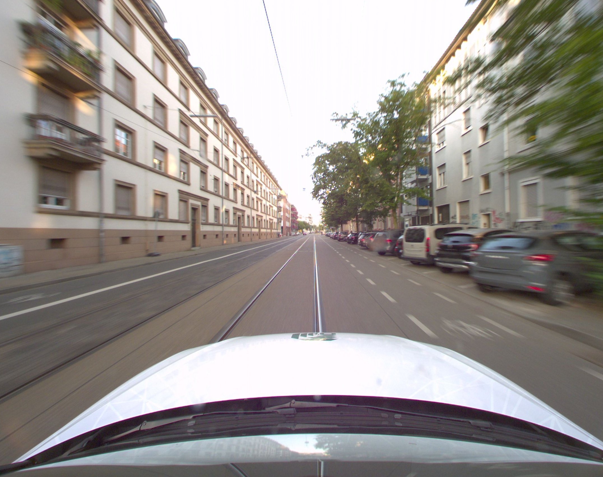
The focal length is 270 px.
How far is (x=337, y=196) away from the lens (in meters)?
35.7

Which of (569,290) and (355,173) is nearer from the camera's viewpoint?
(569,290)

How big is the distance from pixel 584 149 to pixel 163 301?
8.18 m

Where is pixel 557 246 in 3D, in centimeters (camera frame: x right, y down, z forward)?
(535, 16, 552)

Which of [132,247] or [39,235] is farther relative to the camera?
[132,247]

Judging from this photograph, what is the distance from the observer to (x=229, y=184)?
112 feet

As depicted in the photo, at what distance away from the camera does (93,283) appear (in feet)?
28.9

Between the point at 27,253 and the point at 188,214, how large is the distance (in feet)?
42.6

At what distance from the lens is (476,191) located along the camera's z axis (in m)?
17.3

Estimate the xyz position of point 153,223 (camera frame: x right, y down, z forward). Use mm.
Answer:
(-9685, -997, 18203)

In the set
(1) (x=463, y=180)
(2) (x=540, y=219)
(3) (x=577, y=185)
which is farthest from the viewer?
(1) (x=463, y=180)

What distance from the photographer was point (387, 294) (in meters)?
6.73

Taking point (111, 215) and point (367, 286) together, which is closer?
point (367, 286)

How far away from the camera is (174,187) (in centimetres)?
2071

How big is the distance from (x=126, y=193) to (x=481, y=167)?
21.5 metres

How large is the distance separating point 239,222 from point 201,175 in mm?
13650

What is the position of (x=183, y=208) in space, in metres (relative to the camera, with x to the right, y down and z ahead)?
(-9.66, -2.45, 22.65)

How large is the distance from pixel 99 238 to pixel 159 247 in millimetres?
5229

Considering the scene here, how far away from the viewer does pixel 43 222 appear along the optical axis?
10903 millimetres

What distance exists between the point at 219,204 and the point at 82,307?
2574 centimetres

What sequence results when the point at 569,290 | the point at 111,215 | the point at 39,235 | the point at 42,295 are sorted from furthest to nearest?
the point at 111,215, the point at 39,235, the point at 42,295, the point at 569,290

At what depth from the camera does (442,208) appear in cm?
2256

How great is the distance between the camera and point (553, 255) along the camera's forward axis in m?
5.35
